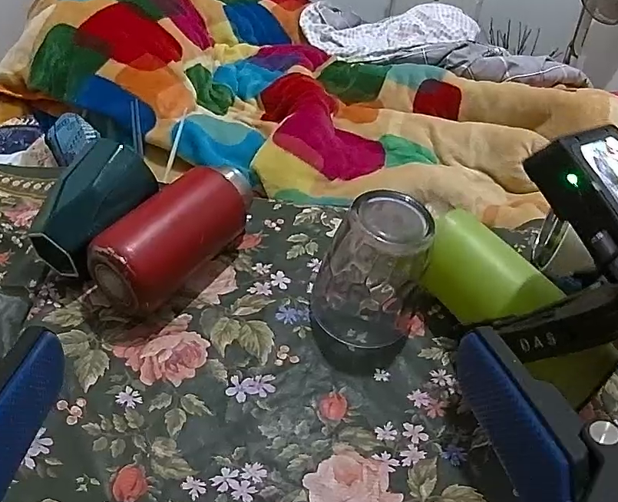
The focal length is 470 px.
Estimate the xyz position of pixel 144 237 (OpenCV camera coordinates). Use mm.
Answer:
(-99, -7, 273)

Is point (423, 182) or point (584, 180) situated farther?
point (423, 182)

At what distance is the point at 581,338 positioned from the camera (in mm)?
200

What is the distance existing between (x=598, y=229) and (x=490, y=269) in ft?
0.332

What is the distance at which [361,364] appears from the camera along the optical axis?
11.67 inches

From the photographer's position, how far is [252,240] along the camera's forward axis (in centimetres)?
36.3

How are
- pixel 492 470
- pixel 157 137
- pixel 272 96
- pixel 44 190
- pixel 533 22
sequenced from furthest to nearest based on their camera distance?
1. pixel 533 22
2. pixel 272 96
3. pixel 157 137
4. pixel 44 190
5. pixel 492 470

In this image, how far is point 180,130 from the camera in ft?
1.885

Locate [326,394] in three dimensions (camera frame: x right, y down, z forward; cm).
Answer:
(1.2, 8.7, 27.7)

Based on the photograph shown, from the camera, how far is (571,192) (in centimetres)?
20.9

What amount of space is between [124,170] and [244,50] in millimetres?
651

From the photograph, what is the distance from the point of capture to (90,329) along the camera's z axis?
0.282m

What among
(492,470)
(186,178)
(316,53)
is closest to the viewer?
(492,470)

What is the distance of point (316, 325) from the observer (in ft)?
1.024

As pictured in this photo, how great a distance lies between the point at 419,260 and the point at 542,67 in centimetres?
73.1

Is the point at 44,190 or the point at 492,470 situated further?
the point at 44,190

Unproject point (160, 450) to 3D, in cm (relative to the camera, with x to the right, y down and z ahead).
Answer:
(-7.8, 11.2, 23.5)

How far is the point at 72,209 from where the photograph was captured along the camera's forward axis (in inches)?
11.06

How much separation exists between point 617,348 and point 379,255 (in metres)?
0.146

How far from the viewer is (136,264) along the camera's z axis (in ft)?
0.857

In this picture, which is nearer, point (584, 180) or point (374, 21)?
point (584, 180)

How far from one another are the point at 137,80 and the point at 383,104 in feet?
1.341

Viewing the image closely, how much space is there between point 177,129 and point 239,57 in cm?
34.6
